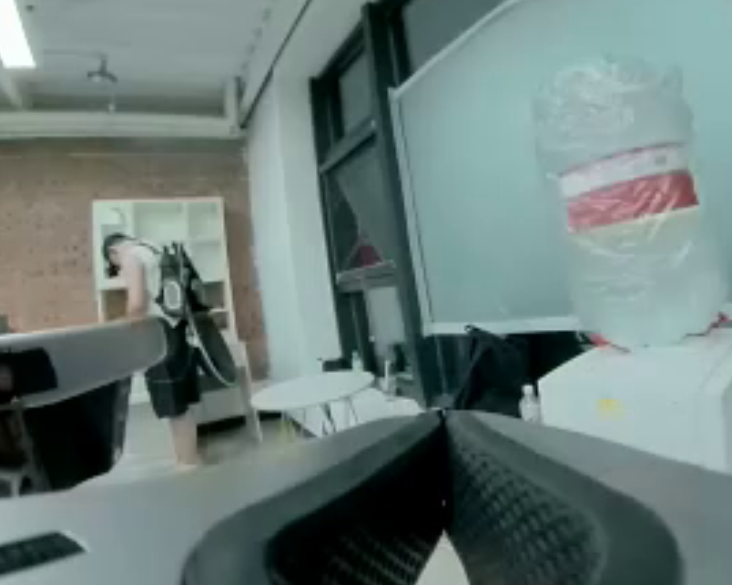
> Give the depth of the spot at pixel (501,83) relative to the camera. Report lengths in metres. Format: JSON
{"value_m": 1.47}
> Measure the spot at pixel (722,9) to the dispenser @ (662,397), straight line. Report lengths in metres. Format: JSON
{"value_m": 1.07}
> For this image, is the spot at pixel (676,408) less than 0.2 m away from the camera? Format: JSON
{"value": false}
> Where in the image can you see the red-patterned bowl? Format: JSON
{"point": null}
